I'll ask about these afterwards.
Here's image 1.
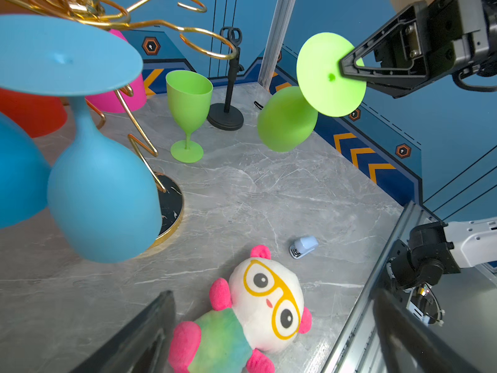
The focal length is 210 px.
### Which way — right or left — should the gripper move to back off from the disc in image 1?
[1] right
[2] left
2

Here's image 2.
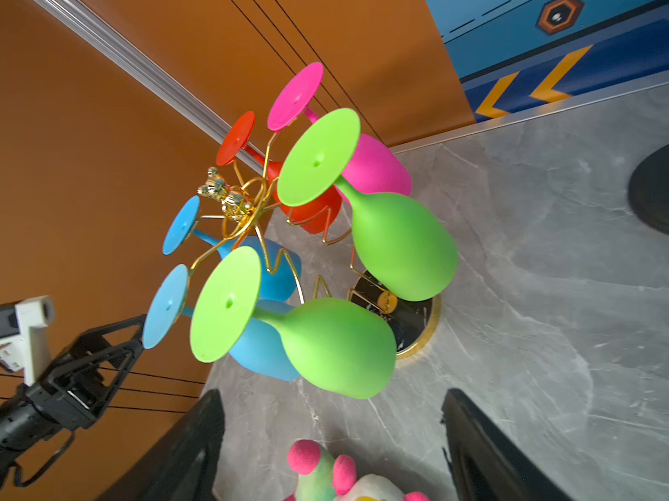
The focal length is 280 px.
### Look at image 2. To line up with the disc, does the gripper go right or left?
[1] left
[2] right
1

